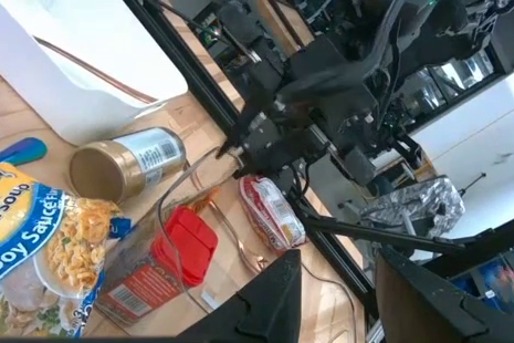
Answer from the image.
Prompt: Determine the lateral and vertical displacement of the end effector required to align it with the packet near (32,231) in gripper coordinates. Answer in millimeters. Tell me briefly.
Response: Go 185 millimetres to the left and 38 millimetres down.

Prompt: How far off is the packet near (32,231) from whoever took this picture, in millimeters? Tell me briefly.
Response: Approximately 223 millimetres.

